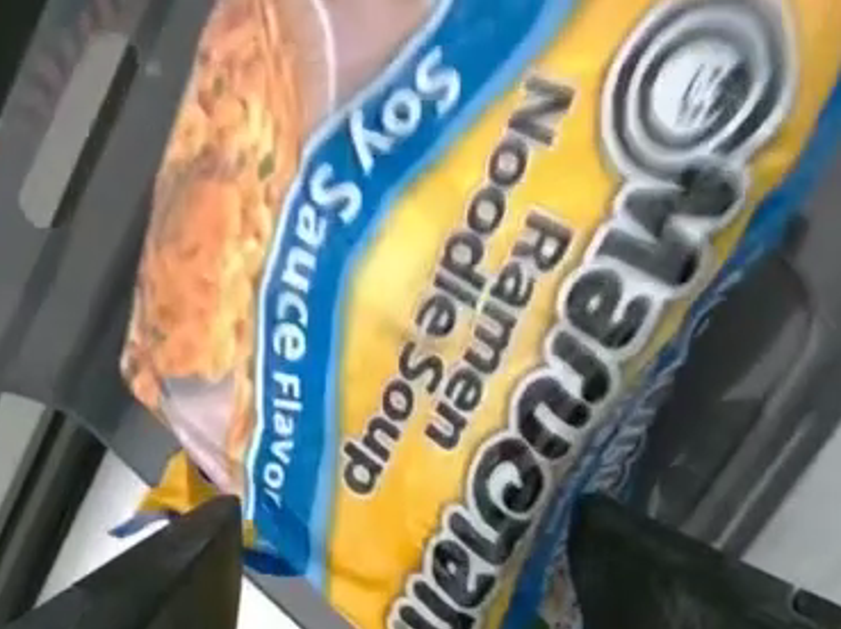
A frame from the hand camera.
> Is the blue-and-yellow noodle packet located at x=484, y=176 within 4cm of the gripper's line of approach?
No.
